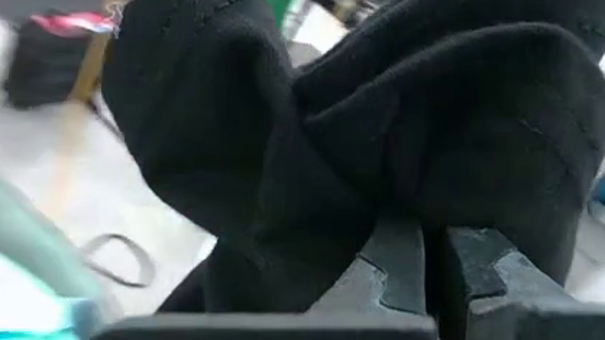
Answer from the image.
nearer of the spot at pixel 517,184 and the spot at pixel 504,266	the spot at pixel 504,266
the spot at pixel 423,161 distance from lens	104mm
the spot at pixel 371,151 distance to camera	105mm
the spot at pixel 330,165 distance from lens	110mm
